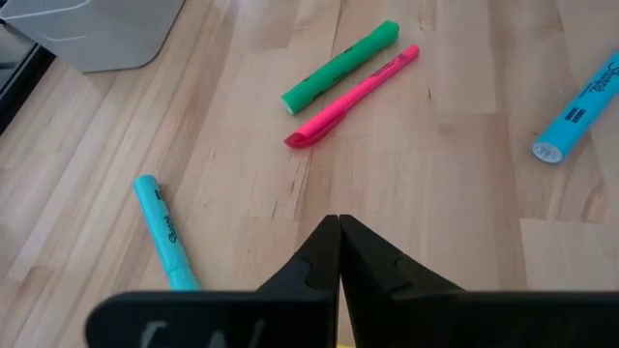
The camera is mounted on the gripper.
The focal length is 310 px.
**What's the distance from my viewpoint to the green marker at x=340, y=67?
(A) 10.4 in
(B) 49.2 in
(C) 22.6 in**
(A) 10.4 in

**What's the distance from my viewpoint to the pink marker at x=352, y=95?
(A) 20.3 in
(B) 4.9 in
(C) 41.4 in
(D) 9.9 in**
(D) 9.9 in

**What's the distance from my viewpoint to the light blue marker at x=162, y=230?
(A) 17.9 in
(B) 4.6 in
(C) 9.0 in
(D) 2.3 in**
(C) 9.0 in

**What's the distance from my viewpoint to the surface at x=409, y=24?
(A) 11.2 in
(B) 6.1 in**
(A) 11.2 in

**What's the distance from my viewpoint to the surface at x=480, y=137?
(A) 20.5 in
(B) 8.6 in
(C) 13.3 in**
(B) 8.6 in

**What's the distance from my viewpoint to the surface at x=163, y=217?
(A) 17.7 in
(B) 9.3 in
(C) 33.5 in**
(B) 9.3 in

